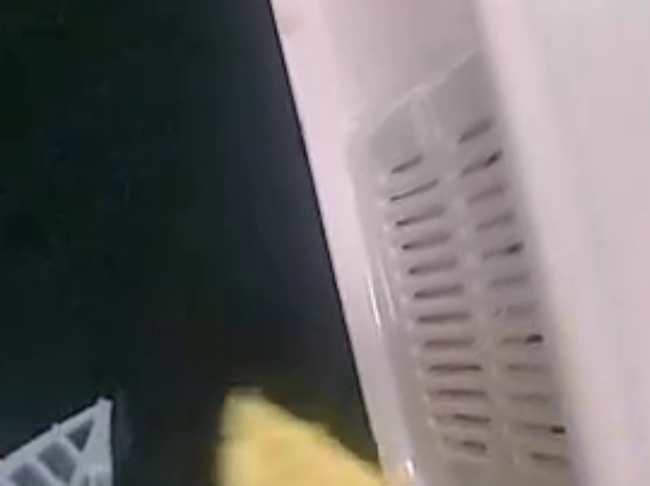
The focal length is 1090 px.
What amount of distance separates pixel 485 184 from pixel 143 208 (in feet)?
0.198

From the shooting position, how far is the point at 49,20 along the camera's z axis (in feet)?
0.601

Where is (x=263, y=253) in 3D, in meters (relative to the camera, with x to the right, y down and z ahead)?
(-0.011, 0.002, 0.187)

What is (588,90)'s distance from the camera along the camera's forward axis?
14.1 centimetres

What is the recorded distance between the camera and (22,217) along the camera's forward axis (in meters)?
0.177

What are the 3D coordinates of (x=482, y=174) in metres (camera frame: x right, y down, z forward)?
(0.021, -0.009, 0.152)

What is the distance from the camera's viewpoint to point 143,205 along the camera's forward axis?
0.183 meters

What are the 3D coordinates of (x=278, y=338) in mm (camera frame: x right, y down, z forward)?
(-8, 16, 186)

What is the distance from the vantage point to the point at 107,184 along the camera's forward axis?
0.181 metres

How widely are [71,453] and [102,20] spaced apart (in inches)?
3.61

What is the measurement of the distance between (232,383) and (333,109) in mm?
51

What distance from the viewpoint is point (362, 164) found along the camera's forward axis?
0.616 ft

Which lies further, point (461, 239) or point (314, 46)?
point (314, 46)

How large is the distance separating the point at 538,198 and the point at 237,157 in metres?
0.065

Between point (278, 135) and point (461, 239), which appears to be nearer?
point (461, 239)

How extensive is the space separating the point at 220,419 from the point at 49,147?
2.11 inches

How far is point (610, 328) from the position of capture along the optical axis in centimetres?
14.0

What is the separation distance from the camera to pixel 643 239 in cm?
14.3

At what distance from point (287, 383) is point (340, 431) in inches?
0.49

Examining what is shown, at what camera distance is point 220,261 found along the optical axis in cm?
18.5
